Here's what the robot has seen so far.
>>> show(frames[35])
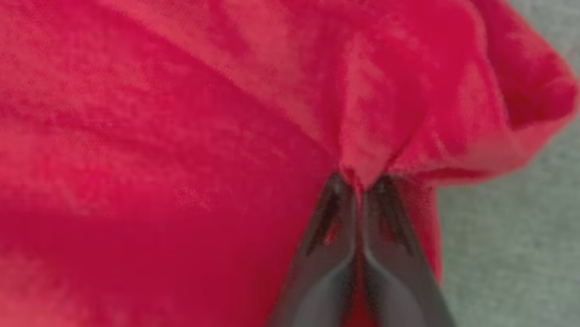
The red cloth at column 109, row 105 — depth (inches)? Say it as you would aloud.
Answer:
four inches
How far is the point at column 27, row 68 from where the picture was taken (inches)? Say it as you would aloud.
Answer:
four inches
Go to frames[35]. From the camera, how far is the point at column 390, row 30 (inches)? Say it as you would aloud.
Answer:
four inches
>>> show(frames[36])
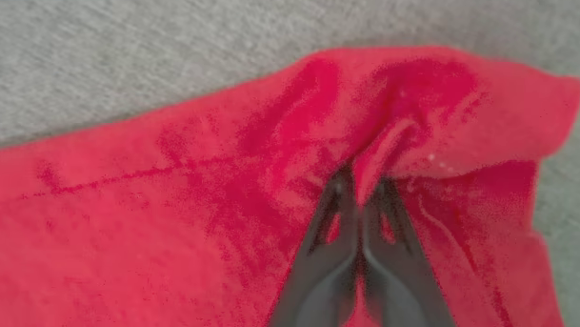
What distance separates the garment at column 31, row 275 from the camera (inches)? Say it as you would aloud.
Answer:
five inches
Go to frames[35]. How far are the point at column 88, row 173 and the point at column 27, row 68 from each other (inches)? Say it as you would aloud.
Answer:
one inch
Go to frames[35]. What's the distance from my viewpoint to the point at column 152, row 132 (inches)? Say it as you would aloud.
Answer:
four inches
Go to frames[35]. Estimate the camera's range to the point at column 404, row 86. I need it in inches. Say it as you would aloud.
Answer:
four inches
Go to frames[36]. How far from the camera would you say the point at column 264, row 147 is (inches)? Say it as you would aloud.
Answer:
four inches
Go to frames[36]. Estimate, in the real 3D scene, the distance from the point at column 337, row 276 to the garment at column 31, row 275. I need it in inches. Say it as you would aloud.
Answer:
three inches
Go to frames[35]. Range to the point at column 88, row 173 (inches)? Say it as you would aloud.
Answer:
four inches
